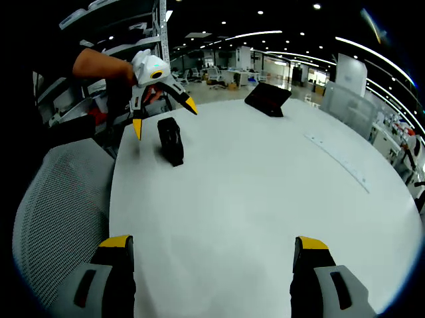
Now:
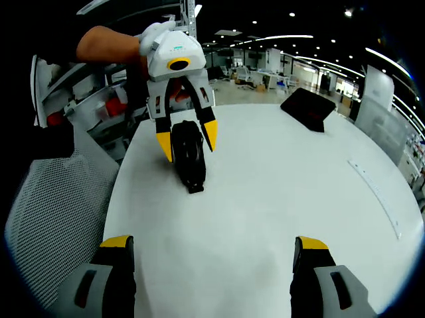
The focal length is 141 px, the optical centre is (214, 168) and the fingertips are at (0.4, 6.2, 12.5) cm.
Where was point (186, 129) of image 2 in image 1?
[168, 122]
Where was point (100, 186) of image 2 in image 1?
[99, 186]
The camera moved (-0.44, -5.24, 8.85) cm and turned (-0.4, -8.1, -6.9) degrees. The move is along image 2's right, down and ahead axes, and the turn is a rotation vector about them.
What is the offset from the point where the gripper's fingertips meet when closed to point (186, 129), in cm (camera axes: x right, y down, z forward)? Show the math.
In image 1: (168, 122)
Lens distortion: too large to triangulate
Depth by eye ≈ 21.0 cm
Right of the camera ≈ -4.4 cm
Down from the camera ≈ -6.0 cm
Offset = (right, down, depth) − fingertips = (-4.4, -6.0, 21.0) − (0.4, 6.2, 12.5) = (-4.8, -12.2, 8.5) cm
Between the fingers? no
